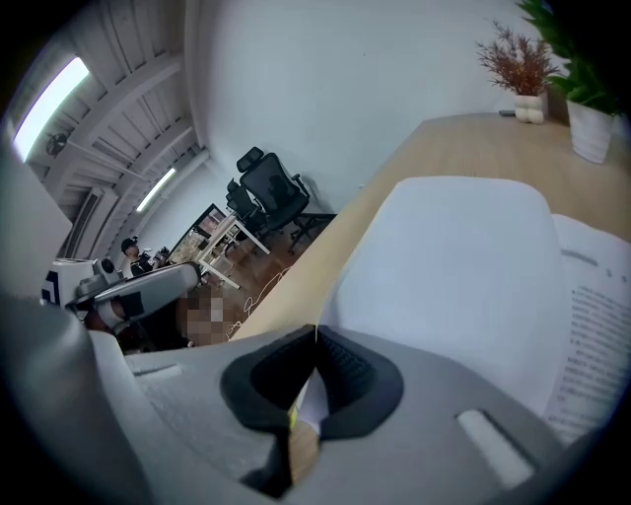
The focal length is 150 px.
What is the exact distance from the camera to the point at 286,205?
168.2 cm

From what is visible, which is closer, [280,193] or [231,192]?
[280,193]

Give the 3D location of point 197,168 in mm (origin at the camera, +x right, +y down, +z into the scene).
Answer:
(-3307, -2284, 3163)

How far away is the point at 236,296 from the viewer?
2.02 metres

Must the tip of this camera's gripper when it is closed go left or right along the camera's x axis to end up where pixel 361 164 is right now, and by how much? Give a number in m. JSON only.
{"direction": "right", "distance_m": 0.325}

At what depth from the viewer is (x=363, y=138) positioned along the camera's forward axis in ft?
2.51

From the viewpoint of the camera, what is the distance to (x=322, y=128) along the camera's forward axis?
0.88m

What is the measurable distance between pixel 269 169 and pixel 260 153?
213 millimetres

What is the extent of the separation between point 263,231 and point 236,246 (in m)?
1.34

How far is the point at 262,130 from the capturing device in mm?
1252

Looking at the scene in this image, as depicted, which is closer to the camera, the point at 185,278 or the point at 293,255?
the point at 185,278

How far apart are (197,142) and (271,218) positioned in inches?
150.34

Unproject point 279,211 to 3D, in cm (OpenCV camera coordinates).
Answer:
(-43.7, -45.7, 169.8)

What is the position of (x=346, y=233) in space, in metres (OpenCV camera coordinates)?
(0.049, -0.027, 0.236)

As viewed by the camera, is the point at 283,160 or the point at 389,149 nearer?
the point at 389,149

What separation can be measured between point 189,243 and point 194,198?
127.4cm

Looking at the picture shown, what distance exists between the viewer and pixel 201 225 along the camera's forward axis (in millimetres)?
3674

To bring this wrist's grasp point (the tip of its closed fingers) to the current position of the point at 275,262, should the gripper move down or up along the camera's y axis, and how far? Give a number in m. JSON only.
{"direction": "down", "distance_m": 0.125}

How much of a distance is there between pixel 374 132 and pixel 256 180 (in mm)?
1348

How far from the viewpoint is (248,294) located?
189.1cm

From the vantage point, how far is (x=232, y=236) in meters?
2.96

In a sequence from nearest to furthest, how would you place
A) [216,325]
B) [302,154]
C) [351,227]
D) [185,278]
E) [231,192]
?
[185,278]
[351,227]
[302,154]
[216,325]
[231,192]

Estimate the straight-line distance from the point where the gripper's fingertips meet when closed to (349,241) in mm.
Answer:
142

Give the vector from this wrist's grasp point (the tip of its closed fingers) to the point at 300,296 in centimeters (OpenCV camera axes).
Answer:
(-1.6, 1.2, 9.4)

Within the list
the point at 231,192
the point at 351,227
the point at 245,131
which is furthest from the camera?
the point at 231,192

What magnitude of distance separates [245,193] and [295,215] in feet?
3.97

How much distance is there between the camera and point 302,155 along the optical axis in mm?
1248
